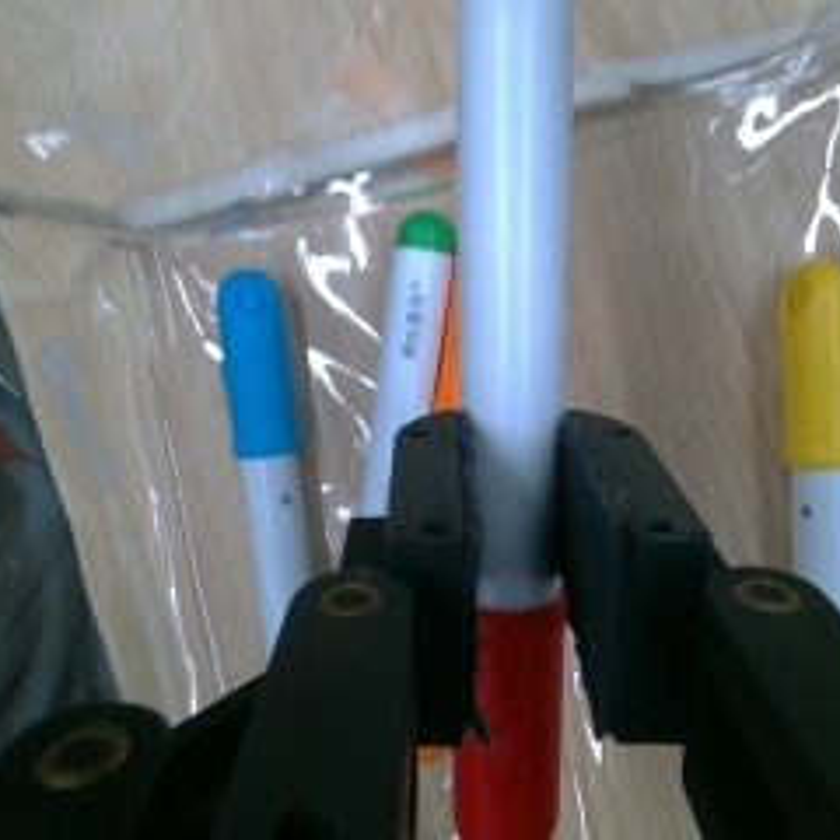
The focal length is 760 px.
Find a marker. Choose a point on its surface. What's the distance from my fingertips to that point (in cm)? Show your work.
Where the fingertips would meet: pixel (506, 464), depth ≈ 11.2 cm
Marker: pixel (250, 306), depth ≈ 18.8 cm
Forward = object depth - fingertip depth = 18.8 - 11.2 = 7.6 cm
Right of the fingertips ≈ -5.7 cm
Down from the fingertips ≈ -3.5 cm
Total distance = sqrt(forward^2 + right^2 + down^2) = sqrt(7.6^2 + (-5.7)^2 + (-3.5)^2) = 10.1 cm
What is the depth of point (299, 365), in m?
0.202
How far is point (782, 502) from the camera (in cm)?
18.8
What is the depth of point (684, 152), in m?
0.186
